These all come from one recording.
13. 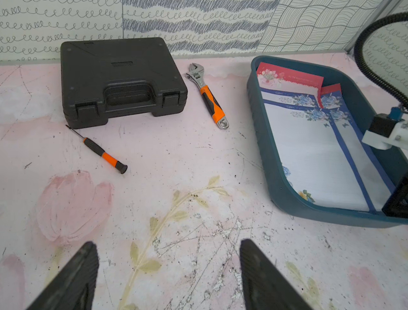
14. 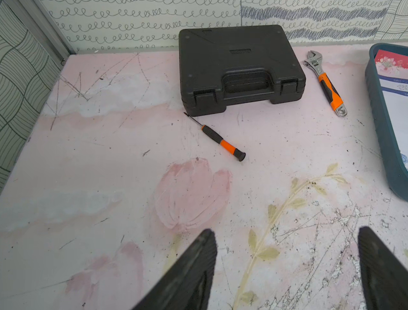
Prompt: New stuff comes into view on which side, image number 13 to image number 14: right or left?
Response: left

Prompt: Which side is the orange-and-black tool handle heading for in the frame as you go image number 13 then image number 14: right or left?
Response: right

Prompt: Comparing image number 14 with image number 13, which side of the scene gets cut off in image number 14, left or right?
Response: right

